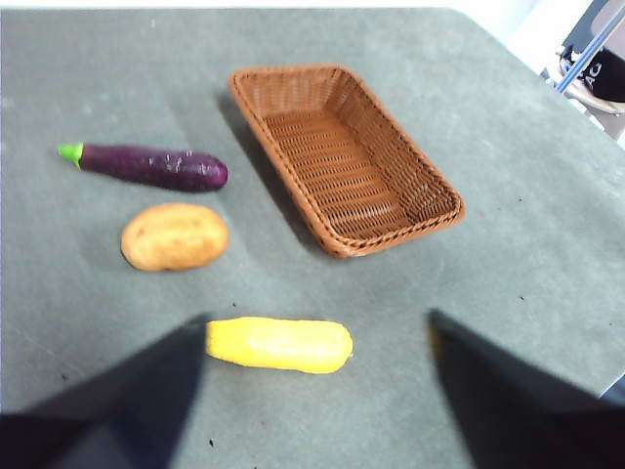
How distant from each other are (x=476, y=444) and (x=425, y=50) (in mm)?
902

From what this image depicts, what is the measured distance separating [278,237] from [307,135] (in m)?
0.184

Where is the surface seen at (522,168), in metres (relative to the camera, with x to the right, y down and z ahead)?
(0.327, -0.108, 0.718)

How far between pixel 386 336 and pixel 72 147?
376 millimetres

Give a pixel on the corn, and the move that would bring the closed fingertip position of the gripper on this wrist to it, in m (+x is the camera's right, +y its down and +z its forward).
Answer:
(280, 344), offset (-0.032, 0.064, 0.235)

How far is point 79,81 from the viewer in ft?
1.799

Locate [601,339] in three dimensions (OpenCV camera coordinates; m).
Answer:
(0.338, 0.125, 0.536)

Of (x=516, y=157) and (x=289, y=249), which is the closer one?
(x=289, y=249)

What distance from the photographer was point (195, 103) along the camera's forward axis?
59.0 cm

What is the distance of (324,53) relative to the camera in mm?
766

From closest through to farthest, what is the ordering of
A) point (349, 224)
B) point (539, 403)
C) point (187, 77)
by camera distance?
point (539, 403) → point (349, 224) → point (187, 77)

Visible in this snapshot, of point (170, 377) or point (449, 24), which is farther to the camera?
point (449, 24)

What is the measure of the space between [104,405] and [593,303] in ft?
2.064

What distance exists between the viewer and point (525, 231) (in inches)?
24.46

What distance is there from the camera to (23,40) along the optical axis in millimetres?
565

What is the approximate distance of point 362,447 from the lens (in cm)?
37.6

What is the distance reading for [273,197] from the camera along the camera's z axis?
526 mm

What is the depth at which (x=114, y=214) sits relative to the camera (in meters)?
0.448
